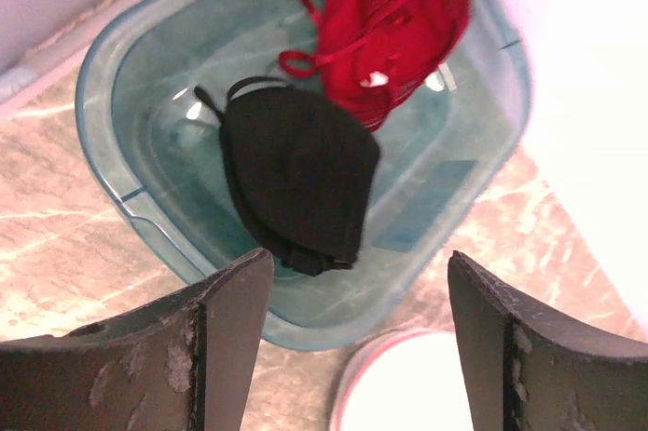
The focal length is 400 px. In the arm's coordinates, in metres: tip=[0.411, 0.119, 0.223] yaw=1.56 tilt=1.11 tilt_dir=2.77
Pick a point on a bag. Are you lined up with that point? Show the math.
Bag: pixel (392, 26)
Going straight down, the gripper lands at: (216, 252)
Gap right in the picture: about 0.129 m
Gap up in the picture: about 0.207 m
Picture right, in the arm's axes = (cos(yaw), sin(yaw)) = (cos(1.56), sin(1.56)) = (0.011, 1.000)
Picture up, in the arm's axes = (-sin(yaw), cos(yaw)) = (-1.000, 0.011)
Move = gap right * picture right + gap up * picture up = 0.129 * (0.011, 1.000) + 0.207 * (-1.000, 0.011) = (-0.206, 0.131) m
Target = tip + move = (0.411, 0.119) + (-0.206, 0.131) = (0.205, 0.250) m
Length of the move = sqrt((-0.206)^2 + 0.131^2) = 0.244 m
Lined up (within 0.02 m)? 0.244 >= 0.02, so no
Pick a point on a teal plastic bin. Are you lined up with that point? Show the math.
Teal plastic bin: pixel (204, 35)
Going straight down, the gripper lands at: (216, 252)
Gap right in the picture: about -0.023 m
Gap up in the picture: about 0.164 m
Picture right, in the arm's axes = (cos(yaw), sin(yaw)) = (cos(1.56), sin(1.56)) = (0.011, 1.000)
Picture up, in the arm's axes = (-sin(yaw), cos(yaw)) = (-1.000, 0.011)
Move = gap right * picture right + gap up * picture up = -0.023 * (0.011, 1.000) + 0.164 * (-1.000, 0.011) = (-0.164, -0.021) m
Target = tip + move = (0.411, 0.119) + (-0.164, -0.021) = (0.247, 0.098) m
Length of the move = sqrt((-0.164)^2 + (-0.021)^2) = 0.165 m
Lined up (within 0.02 m)? 0.165 >= 0.02, so no
